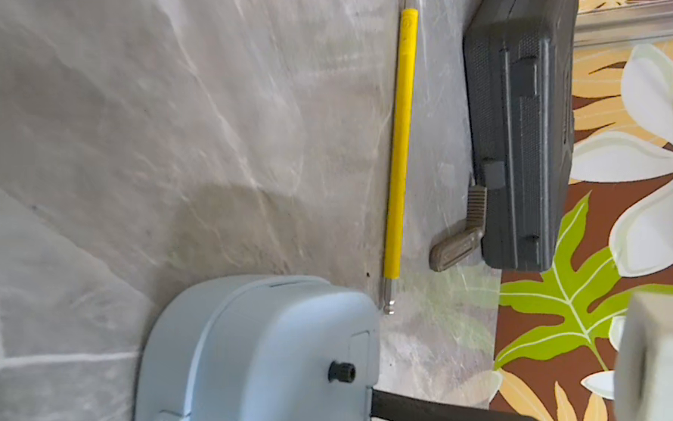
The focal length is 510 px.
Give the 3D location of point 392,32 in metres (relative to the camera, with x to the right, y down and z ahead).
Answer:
(0.029, -0.089, 0.297)

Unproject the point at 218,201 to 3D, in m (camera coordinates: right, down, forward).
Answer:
(-0.040, -0.002, 0.168)

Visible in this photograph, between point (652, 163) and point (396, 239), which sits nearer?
point (396, 239)

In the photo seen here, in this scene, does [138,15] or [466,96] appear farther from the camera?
[466,96]

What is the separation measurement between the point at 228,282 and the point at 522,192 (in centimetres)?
37.0

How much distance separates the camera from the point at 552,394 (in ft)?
2.144

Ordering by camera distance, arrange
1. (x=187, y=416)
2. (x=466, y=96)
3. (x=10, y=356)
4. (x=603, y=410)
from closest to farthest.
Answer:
(x=10, y=356) < (x=187, y=416) < (x=466, y=96) < (x=603, y=410)

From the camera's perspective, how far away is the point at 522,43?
1.320 feet

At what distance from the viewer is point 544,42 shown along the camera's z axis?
15.64 inches

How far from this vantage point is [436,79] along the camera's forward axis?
0.370 metres

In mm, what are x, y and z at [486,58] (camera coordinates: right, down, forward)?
(113, -106, 418)

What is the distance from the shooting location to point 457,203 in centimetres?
44.0

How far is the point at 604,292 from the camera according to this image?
2.129 feet

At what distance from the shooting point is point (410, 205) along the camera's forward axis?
335 millimetres

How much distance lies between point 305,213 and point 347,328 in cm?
6.5

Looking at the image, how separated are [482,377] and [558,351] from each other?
14.7 centimetres

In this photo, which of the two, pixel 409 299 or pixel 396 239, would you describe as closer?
pixel 396 239

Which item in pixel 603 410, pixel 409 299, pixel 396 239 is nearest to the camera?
pixel 396 239

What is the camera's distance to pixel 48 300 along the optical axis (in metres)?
0.113

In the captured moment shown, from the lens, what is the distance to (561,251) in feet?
2.228

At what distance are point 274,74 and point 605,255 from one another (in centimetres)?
59.1

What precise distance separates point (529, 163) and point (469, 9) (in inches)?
5.01

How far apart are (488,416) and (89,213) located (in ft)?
0.524
